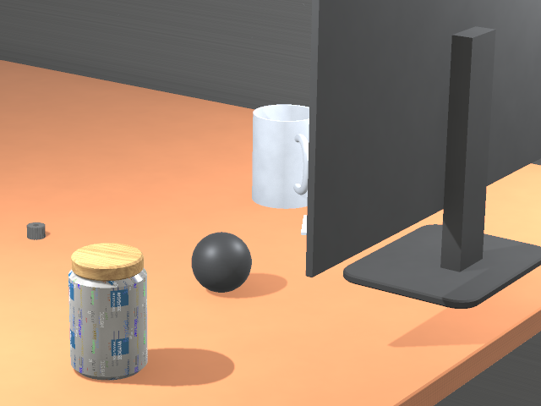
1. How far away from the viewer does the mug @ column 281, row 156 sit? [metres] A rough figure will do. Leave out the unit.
2.1
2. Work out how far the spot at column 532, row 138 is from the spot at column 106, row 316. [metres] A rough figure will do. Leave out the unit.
0.7
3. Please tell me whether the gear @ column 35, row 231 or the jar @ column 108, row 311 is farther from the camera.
gear
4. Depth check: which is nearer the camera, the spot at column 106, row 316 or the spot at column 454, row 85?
spot at column 106, row 316
